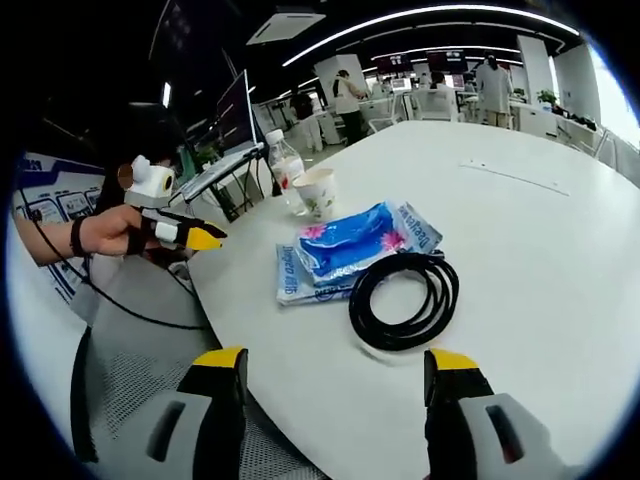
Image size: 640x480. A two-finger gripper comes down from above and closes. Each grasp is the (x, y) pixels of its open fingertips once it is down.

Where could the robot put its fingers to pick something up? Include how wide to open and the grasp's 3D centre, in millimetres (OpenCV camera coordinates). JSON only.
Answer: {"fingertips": [[331, 305], [400, 288]], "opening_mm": 78, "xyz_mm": [38, 51, 225]}

